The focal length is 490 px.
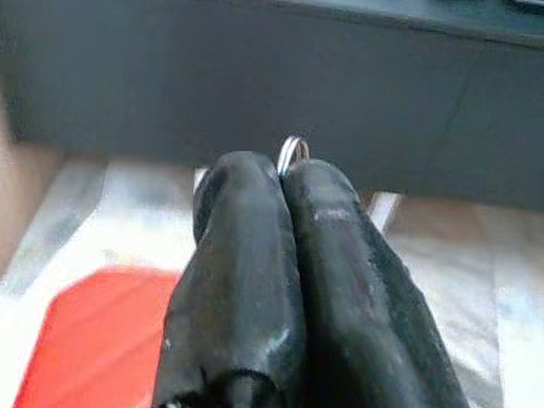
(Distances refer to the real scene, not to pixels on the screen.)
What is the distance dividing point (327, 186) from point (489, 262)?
1224mm

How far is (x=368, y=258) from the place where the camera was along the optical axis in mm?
63

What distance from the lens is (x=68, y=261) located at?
100.1 cm

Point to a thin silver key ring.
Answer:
[292,152]

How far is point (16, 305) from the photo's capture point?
2.978 ft

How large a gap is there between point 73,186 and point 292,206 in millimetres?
1182

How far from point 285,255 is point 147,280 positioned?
41.3 cm

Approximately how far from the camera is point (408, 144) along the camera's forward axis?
893mm

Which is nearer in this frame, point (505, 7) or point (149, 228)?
point (505, 7)

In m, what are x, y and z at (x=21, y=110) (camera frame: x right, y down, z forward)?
(-0.443, -0.166, 0.843)

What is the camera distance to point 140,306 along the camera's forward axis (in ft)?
1.41

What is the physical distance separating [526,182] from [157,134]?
27.52 inches

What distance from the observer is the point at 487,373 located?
97.0cm

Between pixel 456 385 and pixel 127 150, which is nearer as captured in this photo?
pixel 456 385

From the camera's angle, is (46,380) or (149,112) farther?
(149,112)

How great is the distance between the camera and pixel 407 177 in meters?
0.94

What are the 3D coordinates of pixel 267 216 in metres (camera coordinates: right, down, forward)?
(-0.001, 0.002, 0.068)

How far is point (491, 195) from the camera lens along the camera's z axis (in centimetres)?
97.4
